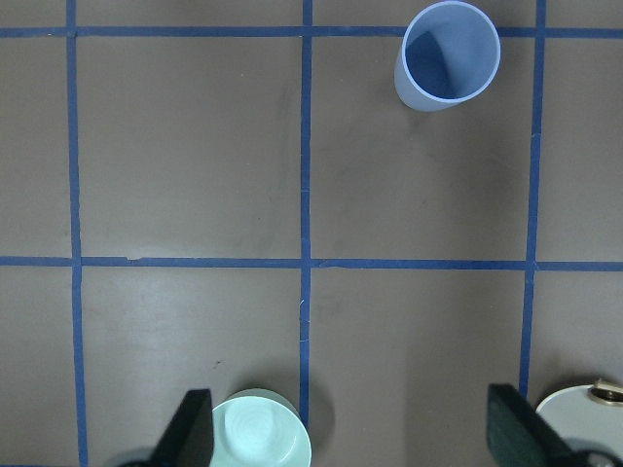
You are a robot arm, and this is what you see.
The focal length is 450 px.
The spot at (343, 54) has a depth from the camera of 46 centimetres.
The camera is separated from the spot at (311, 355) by 49 centimetres.
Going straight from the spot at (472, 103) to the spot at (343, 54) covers 14 centimetres.
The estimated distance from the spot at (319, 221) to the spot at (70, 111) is 28 centimetres.
